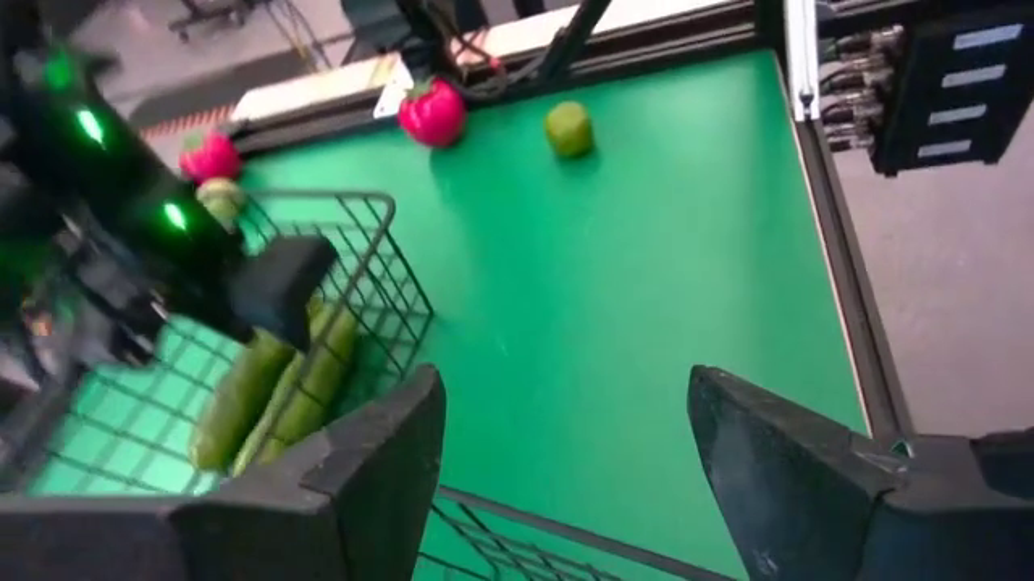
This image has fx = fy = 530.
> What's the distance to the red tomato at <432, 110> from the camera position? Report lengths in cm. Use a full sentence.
The camera depth at the red tomato at <432, 110> is 54.9 centimeters.
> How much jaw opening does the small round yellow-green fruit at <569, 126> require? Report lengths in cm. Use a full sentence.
In reality, the small round yellow-green fruit at <569, 126> is 4.2 centimeters wide.
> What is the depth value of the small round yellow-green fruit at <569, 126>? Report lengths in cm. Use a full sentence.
The camera depth at the small round yellow-green fruit at <569, 126> is 47.9 centimeters.
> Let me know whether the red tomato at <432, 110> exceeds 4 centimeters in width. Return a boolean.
true
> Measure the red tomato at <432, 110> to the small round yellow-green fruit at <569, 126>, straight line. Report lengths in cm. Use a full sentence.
The 3D distance between the red tomato at <432, 110> and the small round yellow-green fruit at <569, 126> comes to 16.0 centimeters.
